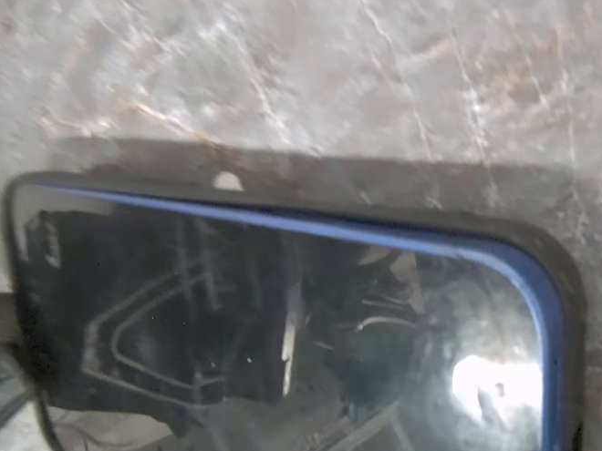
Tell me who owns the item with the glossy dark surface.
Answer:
I can't tell who owns it from this photo.
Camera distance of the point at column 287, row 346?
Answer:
The photo places the point at column 287, row 346 at a depth of 124 millimetres.
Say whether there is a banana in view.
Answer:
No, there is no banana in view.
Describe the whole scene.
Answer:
A dark, glossy object with rounded corners and a blue edge, which looks like a phone, fills much of the lower part of the view. Its shiny surface shows reflections, including a bright patch of light on the right. Behind it is a grey marbled surface with pale and rusty veins.
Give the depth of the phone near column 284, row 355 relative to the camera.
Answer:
The camera is separated from the phone near column 284, row 355 by 125 millimetres.
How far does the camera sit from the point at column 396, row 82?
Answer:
From where the picture was taken, the point at column 396, row 82 is about 112 millimetres away.
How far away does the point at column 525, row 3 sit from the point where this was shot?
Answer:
From the viewpoint of this photo, the point at column 525, row 3 is 92 millimetres away.
